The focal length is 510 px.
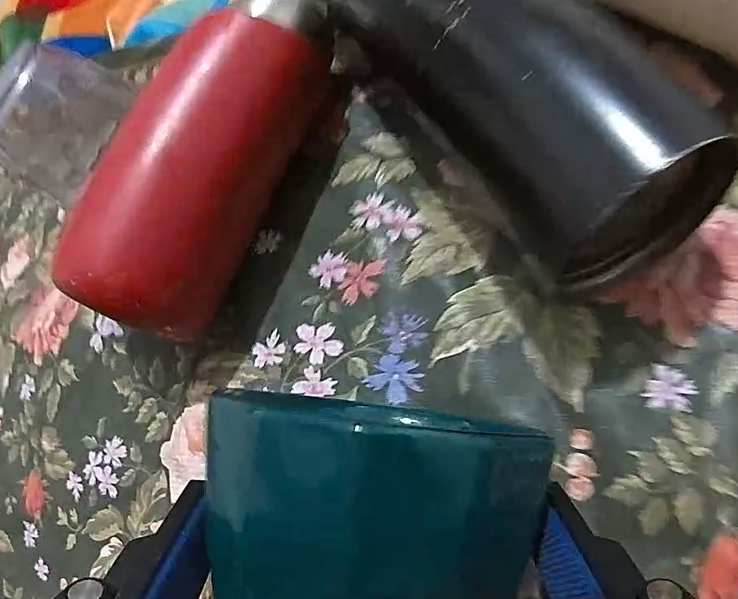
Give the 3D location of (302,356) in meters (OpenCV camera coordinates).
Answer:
(-0.021, 0.018, 0.158)

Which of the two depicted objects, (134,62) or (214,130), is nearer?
(214,130)

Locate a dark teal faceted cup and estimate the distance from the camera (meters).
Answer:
(369,560), 0.070 meters

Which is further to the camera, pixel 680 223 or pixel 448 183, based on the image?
pixel 448 183

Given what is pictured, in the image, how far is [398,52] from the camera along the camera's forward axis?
0.435 feet

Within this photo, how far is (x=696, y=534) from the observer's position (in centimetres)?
10.2

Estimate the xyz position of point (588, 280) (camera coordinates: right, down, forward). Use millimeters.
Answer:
(61, -6, 132)

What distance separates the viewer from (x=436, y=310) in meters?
0.148

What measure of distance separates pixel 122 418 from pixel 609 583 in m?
0.176

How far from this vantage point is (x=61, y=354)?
0.678ft

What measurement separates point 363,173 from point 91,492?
164 millimetres

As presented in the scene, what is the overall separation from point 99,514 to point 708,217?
0.771 ft

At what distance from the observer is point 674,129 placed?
8.2cm

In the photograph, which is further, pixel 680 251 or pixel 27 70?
pixel 27 70

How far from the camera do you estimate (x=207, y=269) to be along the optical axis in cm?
14.7

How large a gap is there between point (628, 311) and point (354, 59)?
0.460ft

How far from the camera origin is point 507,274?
14.4 centimetres

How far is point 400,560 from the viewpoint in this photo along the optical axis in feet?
0.236
